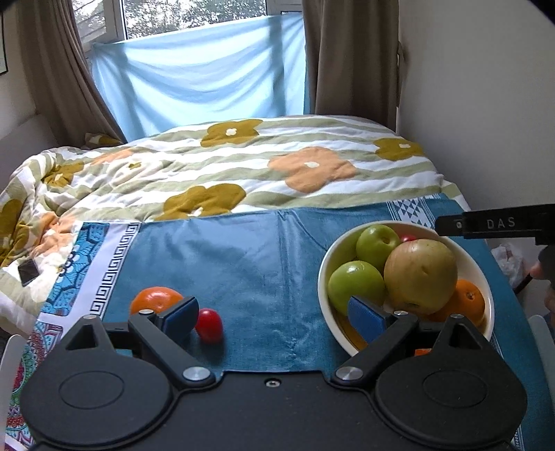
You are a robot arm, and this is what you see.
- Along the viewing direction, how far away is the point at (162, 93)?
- 129.2 centimeters
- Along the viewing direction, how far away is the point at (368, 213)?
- 37.2 centimeters
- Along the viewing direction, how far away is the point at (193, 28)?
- 104.2 centimeters
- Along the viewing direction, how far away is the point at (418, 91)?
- 97.7 centimeters
